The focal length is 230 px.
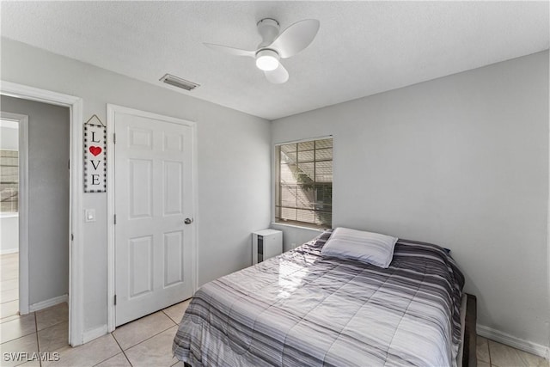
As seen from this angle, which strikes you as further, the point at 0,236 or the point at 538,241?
the point at 0,236

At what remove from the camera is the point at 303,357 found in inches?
46.3

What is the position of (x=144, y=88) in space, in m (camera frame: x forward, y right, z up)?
(2.47, -1.37, 1.00)

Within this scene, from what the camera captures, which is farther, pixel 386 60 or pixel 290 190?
pixel 290 190

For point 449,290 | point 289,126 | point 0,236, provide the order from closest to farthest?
point 449,290, point 289,126, point 0,236

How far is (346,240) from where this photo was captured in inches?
98.0

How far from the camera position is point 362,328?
1276 millimetres

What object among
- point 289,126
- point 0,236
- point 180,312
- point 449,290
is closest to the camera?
point 449,290

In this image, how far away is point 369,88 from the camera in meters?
2.63

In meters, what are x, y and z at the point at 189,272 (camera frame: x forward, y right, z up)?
(2.85, -1.04, -1.08)

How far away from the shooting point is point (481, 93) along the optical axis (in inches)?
85.0

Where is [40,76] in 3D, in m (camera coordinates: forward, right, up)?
(1.88, -1.88, 0.85)

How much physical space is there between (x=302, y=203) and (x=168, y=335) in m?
2.32

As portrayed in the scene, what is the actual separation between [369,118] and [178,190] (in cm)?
244

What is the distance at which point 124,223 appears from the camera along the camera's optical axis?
7.66 feet

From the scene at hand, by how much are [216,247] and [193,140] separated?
142cm

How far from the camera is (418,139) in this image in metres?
2.51

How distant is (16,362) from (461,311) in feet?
11.6

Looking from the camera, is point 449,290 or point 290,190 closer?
point 449,290

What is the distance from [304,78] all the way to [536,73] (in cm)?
191

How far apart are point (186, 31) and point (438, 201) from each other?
271 cm

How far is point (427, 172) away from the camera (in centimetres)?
245

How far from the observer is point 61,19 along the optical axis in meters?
1.55
